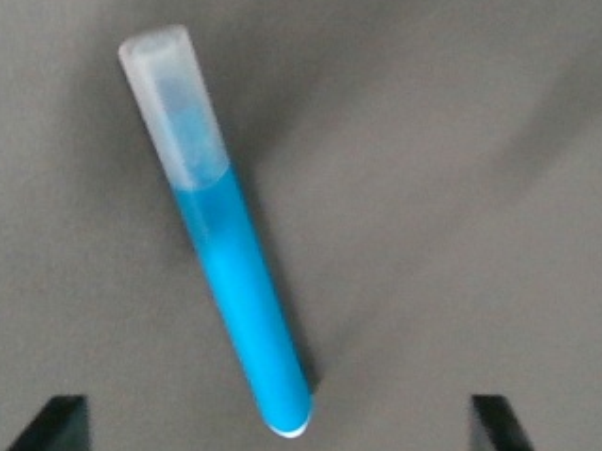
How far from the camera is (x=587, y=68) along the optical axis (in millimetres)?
194

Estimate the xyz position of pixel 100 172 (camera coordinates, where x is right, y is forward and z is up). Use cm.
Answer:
(-4.8, 17.7, 1.3)

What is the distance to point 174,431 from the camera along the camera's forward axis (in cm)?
23.5

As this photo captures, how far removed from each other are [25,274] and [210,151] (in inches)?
2.29

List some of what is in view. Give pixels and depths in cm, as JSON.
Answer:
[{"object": "blue marker", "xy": [219, 240], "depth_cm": 19.0}]

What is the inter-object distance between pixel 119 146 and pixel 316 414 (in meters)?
0.119

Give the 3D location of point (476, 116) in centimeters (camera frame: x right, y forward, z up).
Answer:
(4.7, 19.4, 3.0)

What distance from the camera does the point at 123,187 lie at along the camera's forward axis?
181 millimetres

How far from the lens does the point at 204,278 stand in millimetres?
203

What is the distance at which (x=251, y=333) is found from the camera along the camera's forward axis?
8.23 inches

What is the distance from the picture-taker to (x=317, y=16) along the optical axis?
0.549ft

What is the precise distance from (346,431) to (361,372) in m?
0.027

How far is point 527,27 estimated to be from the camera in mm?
182

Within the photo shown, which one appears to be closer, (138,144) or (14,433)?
(138,144)

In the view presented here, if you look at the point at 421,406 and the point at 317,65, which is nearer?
the point at 317,65

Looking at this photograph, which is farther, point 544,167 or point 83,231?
point 544,167

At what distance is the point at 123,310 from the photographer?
20.3 centimetres
